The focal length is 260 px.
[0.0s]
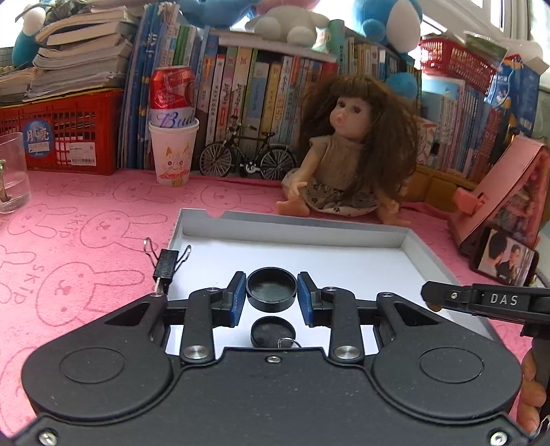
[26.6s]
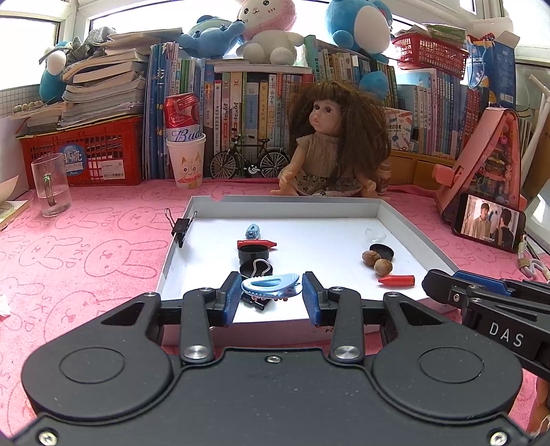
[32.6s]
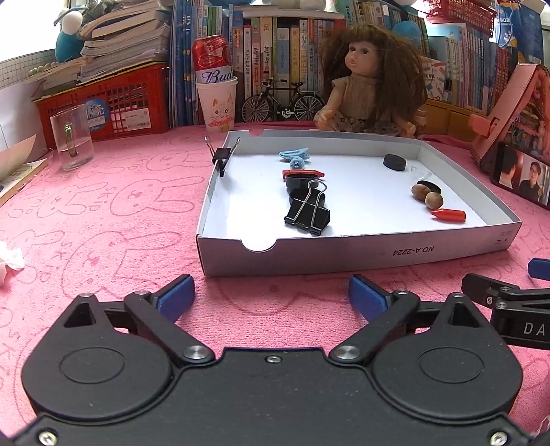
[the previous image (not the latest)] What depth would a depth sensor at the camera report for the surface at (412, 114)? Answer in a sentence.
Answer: The distance from the camera to the surface at (412, 114) comes out to 0.499 m.
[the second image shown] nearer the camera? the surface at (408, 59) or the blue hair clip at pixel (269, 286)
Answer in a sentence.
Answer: From the camera's viewpoint, the closer of the surface at (408, 59) and the blue hair clip at pixel (269, 286) is the blue hair clip at pixel (269, 286).
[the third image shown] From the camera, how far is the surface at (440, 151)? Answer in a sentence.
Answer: The surface at (440, 151) appears at a camera distance of 0.425 m.
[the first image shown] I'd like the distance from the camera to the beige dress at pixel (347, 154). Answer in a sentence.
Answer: Along the camera's viewing axis, the beige dress at pixel (347, 154) is 0.367 m out.
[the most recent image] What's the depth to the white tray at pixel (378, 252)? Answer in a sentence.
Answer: Looking through the camera, the white tray at pixel (378, 252) is about 0.157 m away.
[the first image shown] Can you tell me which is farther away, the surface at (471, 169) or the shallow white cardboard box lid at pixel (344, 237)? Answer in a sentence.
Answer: Between the surface at (471, 169) and the shallow white cardboard box lid at pixel (344, 237), the one lying at greater depth is the surface at (471, 169).
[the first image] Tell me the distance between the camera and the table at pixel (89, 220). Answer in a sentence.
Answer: The table at pixel (89, 220) appears at a camera distance of 0.257 m.
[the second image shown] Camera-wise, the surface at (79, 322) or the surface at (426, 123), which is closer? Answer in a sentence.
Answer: Between the surface at (79, 322) and the surface at (426, 123), the one more in the foreground is the surface at (79, 322).
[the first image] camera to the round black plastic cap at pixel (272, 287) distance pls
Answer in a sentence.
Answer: The round black plastic cap at pixel (272, 287) sits 0.159 m from the camera.
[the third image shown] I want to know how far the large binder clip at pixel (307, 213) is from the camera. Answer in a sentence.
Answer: The large binder clip at pixel (307, 213) has a depth from the camera of 0.204 m.
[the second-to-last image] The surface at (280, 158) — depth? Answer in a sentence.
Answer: The distance from the camera to the surface at (280, 158) comes out to 0.535 m.
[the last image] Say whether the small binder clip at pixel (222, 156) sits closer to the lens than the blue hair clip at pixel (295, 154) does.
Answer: yes
